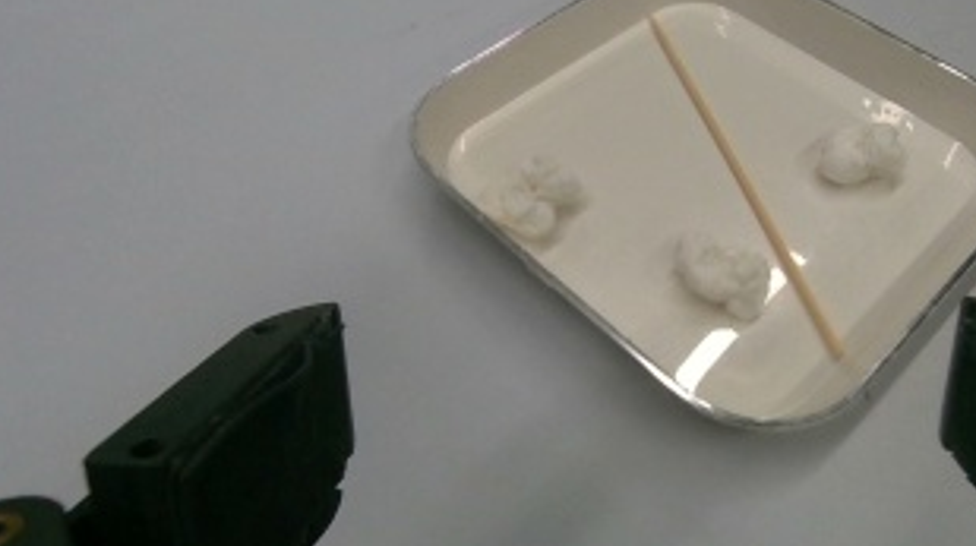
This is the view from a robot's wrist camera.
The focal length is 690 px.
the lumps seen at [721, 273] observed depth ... 18 cm
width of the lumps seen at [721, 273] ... 2 cm
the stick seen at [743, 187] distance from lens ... 21 cm
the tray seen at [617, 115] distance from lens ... 23 cm
